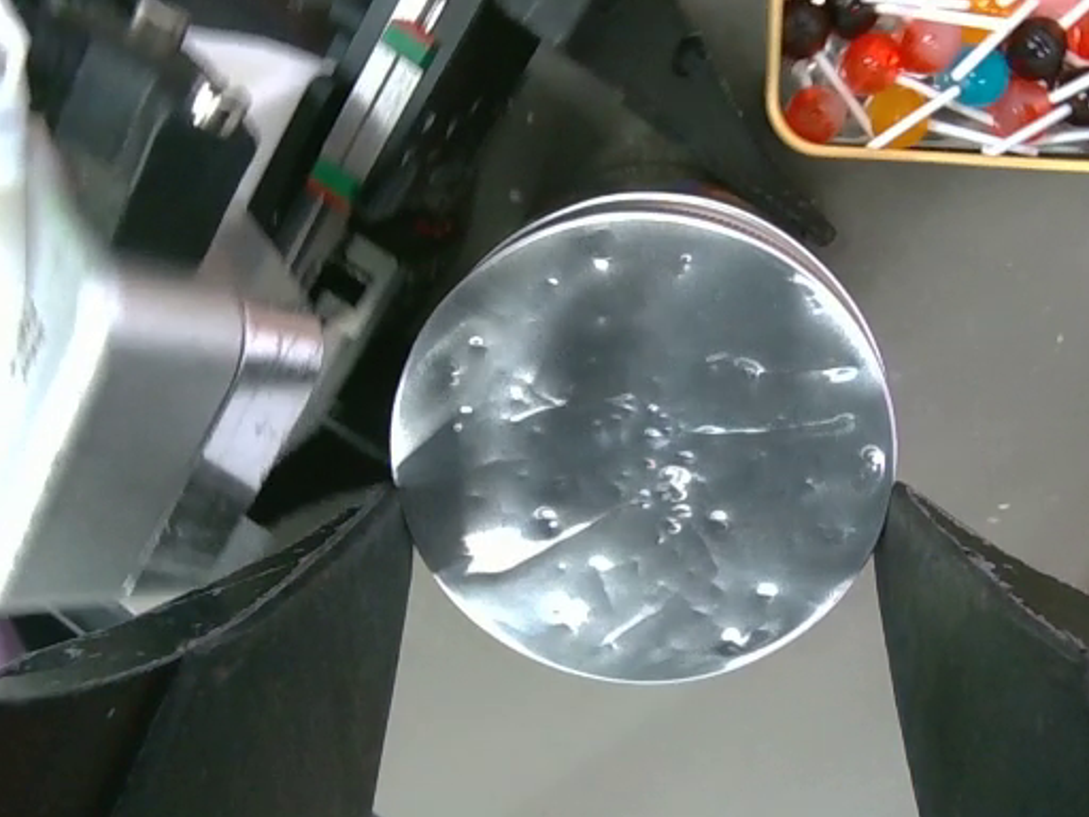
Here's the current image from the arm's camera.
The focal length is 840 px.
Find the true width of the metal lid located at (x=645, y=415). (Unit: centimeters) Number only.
8.4
